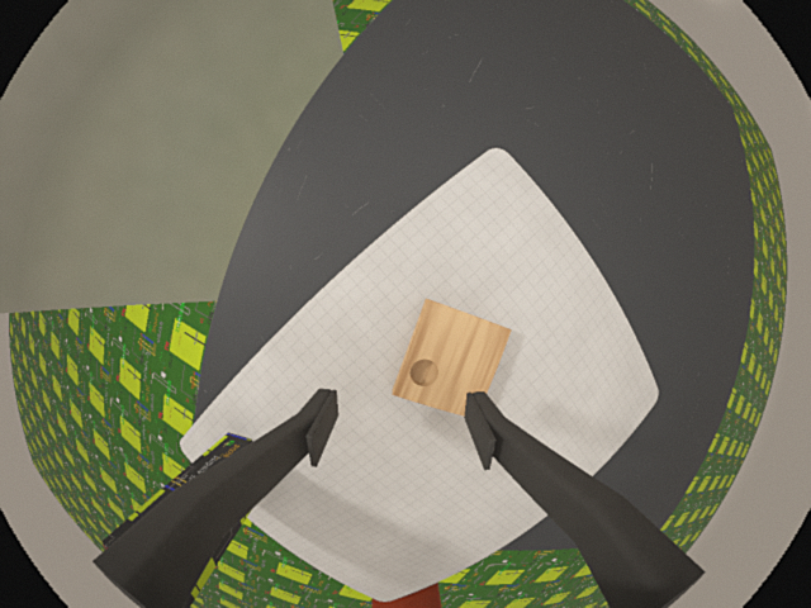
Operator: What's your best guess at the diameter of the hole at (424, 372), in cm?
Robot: 1.7
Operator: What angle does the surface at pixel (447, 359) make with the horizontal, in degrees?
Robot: 0
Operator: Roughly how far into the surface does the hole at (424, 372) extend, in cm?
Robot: 0.7
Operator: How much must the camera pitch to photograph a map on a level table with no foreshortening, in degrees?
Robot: 3
